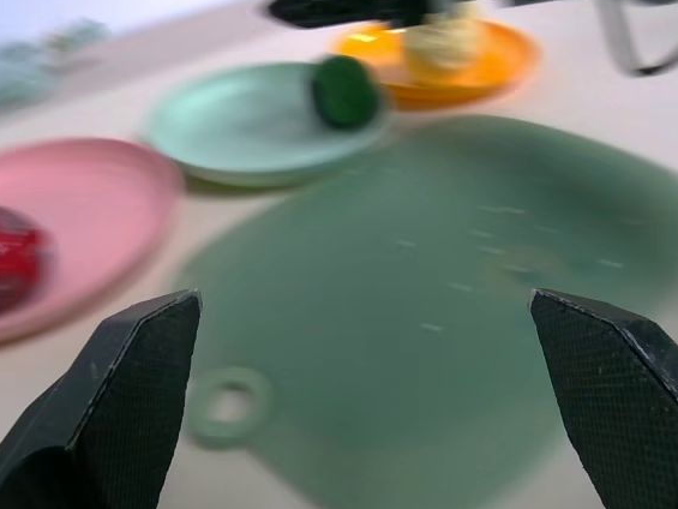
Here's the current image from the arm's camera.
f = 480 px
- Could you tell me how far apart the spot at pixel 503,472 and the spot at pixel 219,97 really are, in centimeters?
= 37.4
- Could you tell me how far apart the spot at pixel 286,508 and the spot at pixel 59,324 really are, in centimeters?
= 15.7
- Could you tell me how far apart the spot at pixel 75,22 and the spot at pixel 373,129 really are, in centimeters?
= 48.3
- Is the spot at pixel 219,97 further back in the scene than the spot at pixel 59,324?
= Yes
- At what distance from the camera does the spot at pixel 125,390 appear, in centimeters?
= 6.5
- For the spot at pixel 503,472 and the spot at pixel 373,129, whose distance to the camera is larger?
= spot at pixel 373,129
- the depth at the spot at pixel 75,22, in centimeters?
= 59.9
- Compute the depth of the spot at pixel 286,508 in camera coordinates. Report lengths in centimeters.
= 16.6
